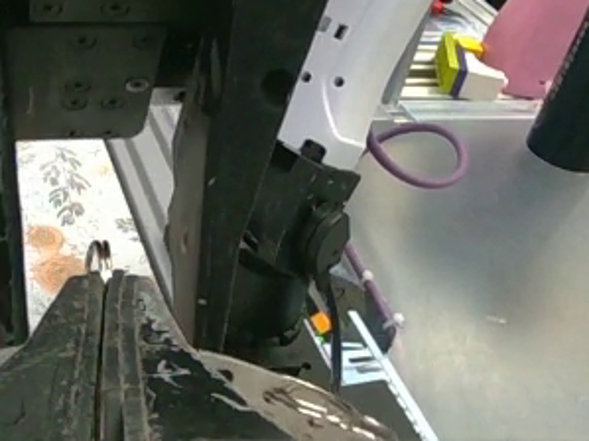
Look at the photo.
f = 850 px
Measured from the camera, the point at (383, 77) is 47.0 centimetres away.
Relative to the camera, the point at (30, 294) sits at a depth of 54.9 centimetres.
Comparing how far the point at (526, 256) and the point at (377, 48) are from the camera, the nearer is the point at (377, 48).
